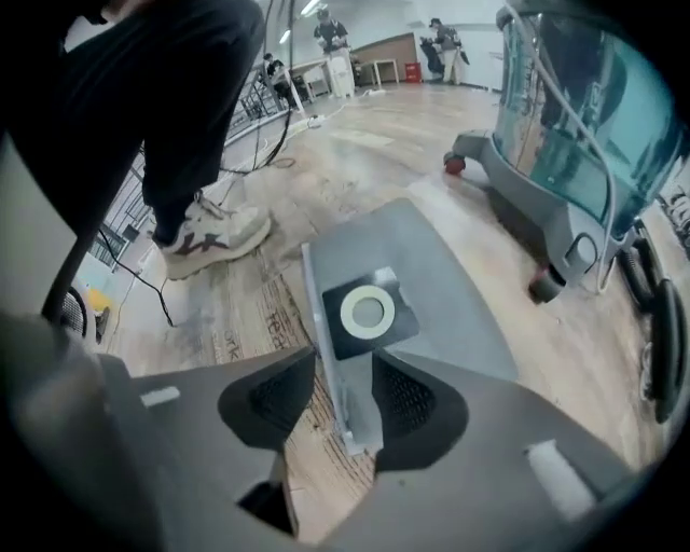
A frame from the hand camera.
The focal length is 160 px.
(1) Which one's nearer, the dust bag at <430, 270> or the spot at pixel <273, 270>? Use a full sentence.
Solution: For the dust bag at <430, 270> versus the spot at pixel <273, 270>, closer to the camera is the dust bag at <430, 270>.
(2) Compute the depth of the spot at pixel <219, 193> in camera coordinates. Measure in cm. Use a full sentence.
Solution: The distance from the camera to the spot at pixel <219, 193> is 58 cm.
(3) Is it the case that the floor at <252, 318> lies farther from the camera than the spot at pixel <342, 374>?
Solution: Yes
